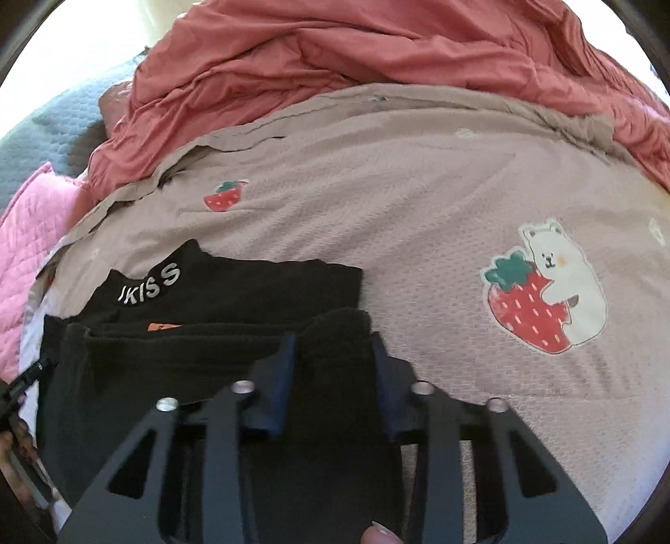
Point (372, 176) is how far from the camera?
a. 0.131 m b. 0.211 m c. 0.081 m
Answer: b.
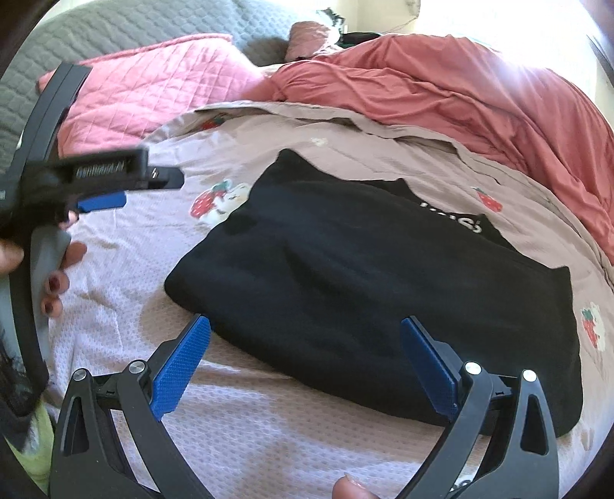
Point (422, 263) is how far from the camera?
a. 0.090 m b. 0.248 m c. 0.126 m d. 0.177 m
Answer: d.
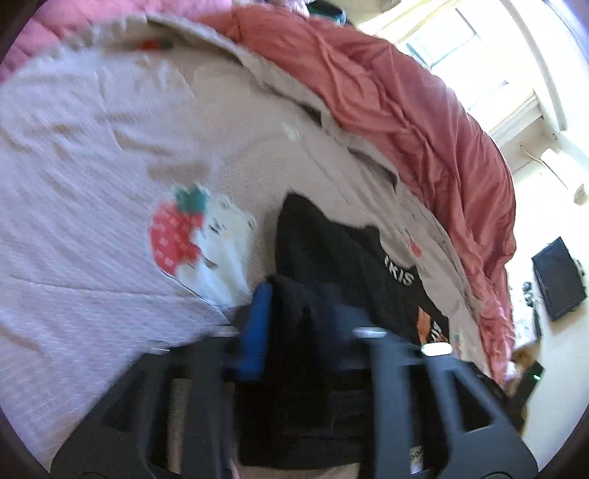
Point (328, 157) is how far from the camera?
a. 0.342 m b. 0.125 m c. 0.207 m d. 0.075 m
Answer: a.
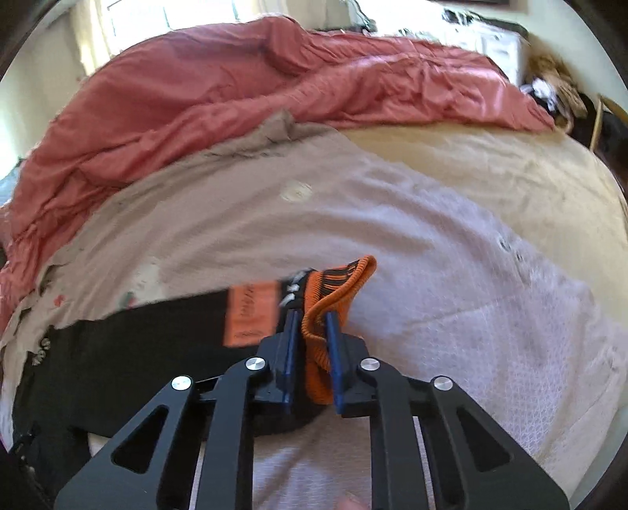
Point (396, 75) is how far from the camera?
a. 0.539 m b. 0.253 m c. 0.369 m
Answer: c.
